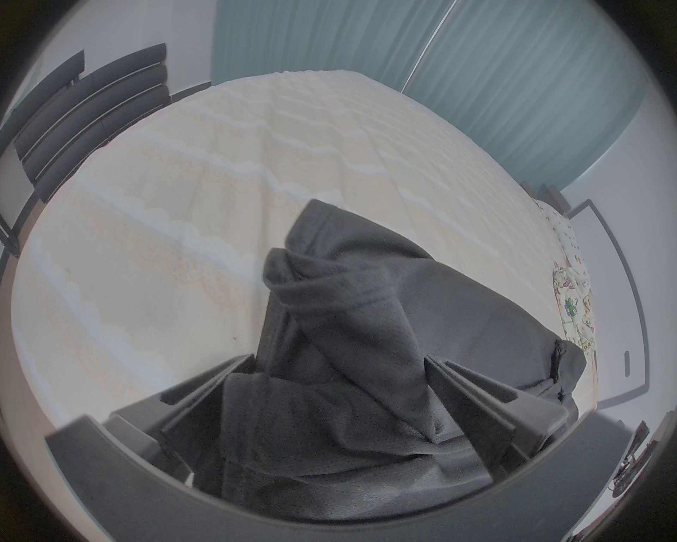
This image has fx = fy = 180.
The camera sees pixel (235, 157) at a depth of 13.9 centimetres.
Pixel (321, 226) is at a depth of 10.7 centimetres.
Pixel (326, 208) sits 11.5 centimetres from the camera.
